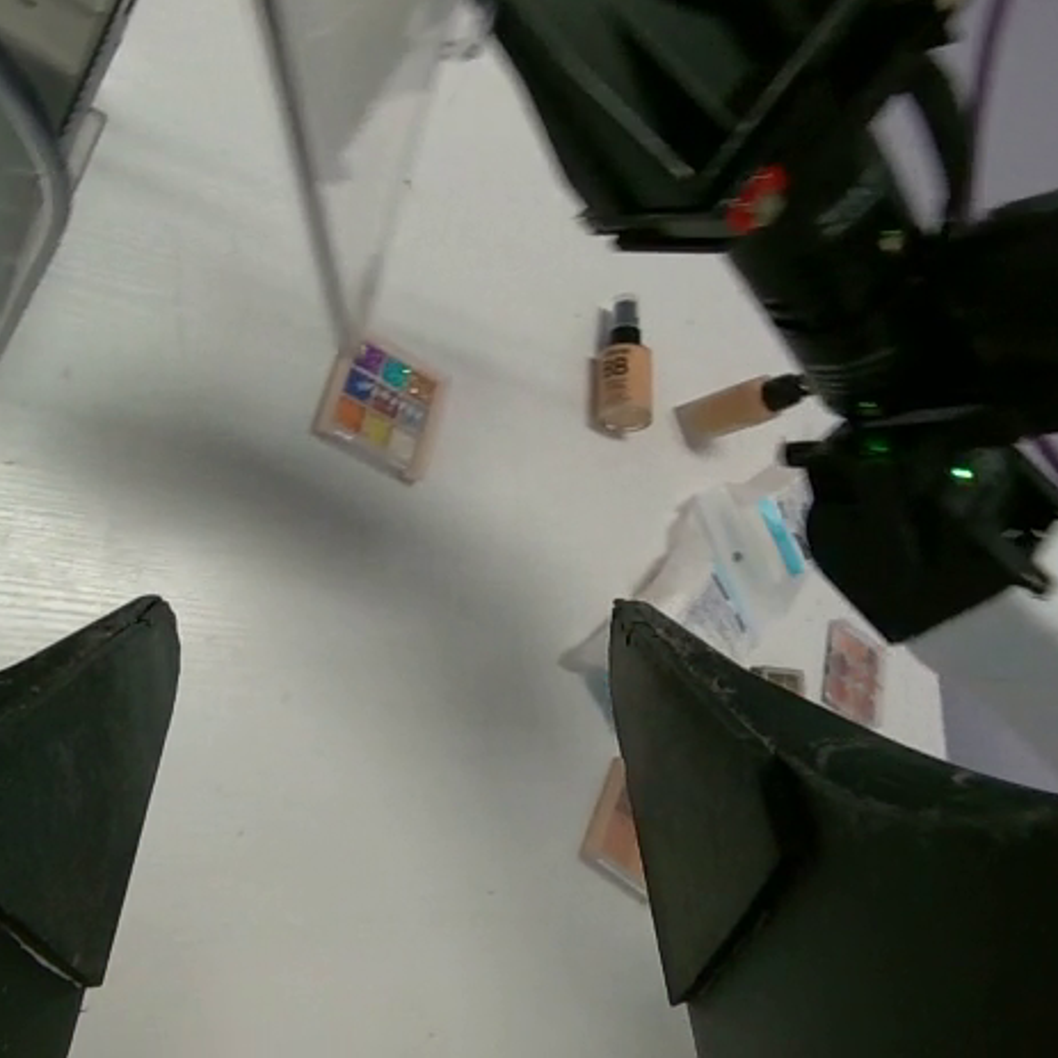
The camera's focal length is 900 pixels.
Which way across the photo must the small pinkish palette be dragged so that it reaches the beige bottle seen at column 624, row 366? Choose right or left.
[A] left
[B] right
[B] right
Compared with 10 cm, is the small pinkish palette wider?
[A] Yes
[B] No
[B] No
